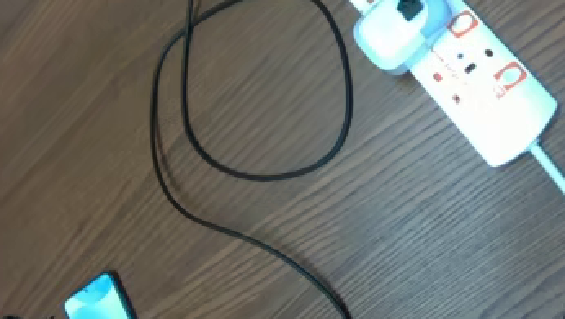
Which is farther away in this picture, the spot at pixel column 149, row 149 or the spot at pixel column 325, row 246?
the spot at pixel column 149, row 149

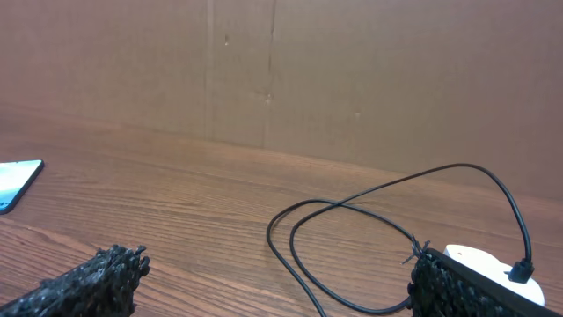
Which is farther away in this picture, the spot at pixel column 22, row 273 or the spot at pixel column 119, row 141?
the spot at pixel column 119, row 141

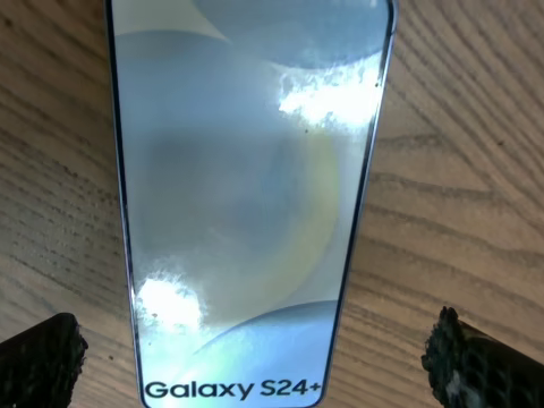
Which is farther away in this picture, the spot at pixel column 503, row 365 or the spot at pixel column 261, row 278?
the spot at pixel column 261, row 278

